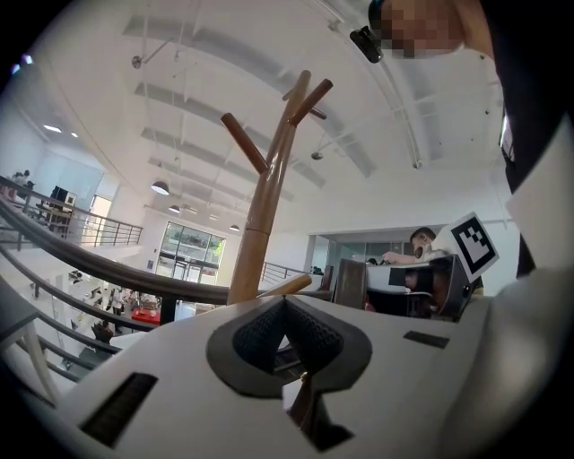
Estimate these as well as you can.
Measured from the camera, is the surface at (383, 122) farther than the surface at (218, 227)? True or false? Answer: False
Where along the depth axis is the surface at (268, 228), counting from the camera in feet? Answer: 0.5
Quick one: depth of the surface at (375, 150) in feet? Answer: 7.3
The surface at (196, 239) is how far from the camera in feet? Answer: 18.7
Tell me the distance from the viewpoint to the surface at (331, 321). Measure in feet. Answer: 0.2
